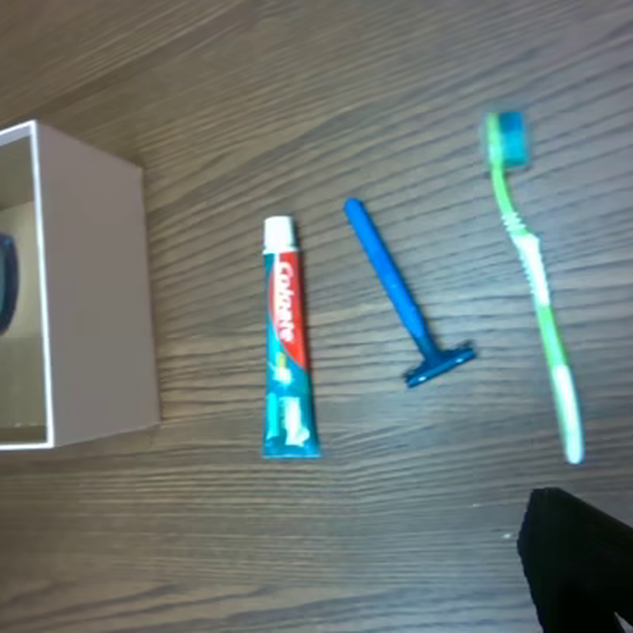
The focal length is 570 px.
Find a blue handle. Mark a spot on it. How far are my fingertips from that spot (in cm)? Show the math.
Where the fingertips would meet: at (241, 523), depth ~ 9.5 cm
Blue handle: at (382, 262), depth ~ 32.5 cm
Ahead = object depth - fingertip depth = 32.5 - 9.5 = 23.0 cm
Right of the fingertips ~ 8.0 cm
Down from the fingertips ~ -6.4 cm
Distance = sqrt(ahead**2 + right**2 + down**2) = sqrt(23.0**2 + 8.0**2 + (-6.4)**2) = 25.2 cm
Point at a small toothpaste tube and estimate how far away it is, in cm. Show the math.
Position in the image: (289, 407)
Opposite edges: (291, 217), (291, 458)
Size in the image = 458 - 217 = 241 px
True size ~ 14.6 cm
Depth = focal length * true size / size in the image = 570 * 14.6 / 241 = 34.5 cm
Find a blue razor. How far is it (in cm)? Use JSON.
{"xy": [442, 361], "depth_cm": 31.0}
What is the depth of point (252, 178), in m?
0.379
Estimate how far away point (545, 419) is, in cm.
29.6
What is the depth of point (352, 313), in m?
0.344
